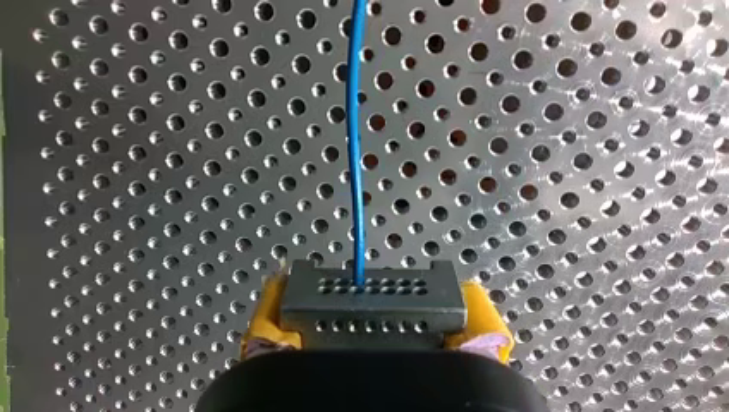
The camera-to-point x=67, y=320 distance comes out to 12.4 inches.
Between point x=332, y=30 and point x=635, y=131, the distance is 5.9 inches.
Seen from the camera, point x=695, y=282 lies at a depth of 10.4 inches.
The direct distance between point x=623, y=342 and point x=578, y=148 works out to 4.5 inches.
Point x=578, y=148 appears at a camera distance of 9.7 inches.
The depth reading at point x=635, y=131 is 9.7 inches.
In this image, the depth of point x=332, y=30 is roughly 9.4 inches.
